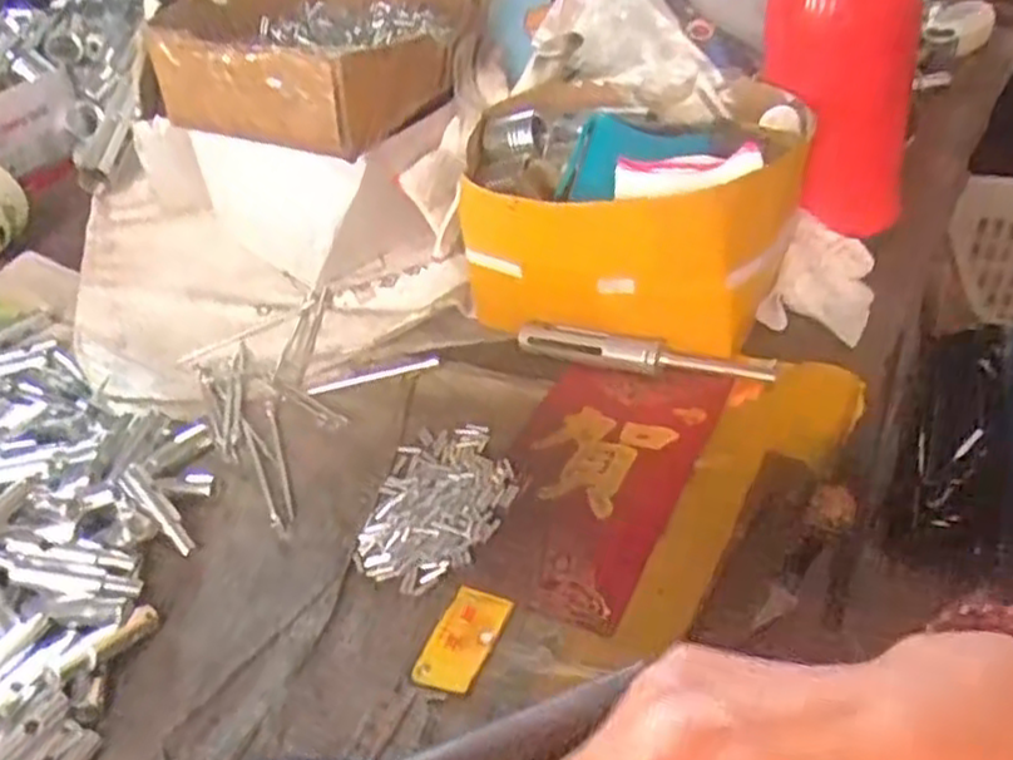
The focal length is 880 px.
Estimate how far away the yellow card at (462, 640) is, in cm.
34.5
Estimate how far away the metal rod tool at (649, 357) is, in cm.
45.9
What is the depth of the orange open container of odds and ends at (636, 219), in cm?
49.0
